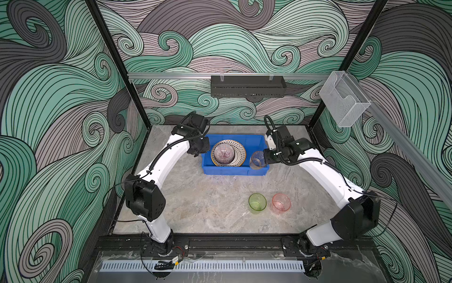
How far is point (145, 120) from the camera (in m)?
1.20
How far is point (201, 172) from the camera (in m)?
0.98
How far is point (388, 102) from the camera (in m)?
0.70
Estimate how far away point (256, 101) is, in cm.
112.9
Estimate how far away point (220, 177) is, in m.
0.97
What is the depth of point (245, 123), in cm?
126.7
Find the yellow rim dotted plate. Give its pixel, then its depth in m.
(240, 151), 1.037 m
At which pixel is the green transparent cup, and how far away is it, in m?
(257, 201), 0.869 m
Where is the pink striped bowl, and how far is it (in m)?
(224, 153), 0.988 m
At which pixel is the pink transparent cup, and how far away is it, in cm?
(281, 203), 86.5 cm
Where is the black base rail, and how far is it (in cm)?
(363, 244), 75.6 cm
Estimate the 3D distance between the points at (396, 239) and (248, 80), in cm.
94.9
